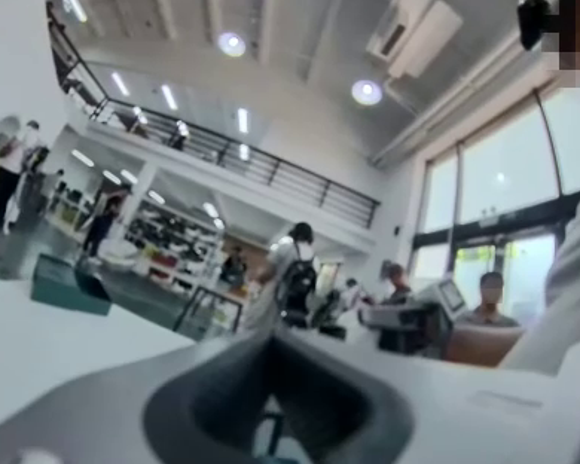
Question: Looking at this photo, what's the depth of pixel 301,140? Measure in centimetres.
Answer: Maybe 518.0 cm.

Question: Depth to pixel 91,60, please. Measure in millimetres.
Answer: Roughly 4300 mm from the viewpoint.

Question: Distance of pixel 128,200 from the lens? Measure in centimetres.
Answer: Estimated at 396.3 cm.

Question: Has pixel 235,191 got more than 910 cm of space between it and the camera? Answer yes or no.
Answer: No.

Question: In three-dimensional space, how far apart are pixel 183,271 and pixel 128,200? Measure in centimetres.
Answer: The distance is about 203.1 cm.

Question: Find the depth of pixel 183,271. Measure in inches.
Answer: 191.3 in from the camera.

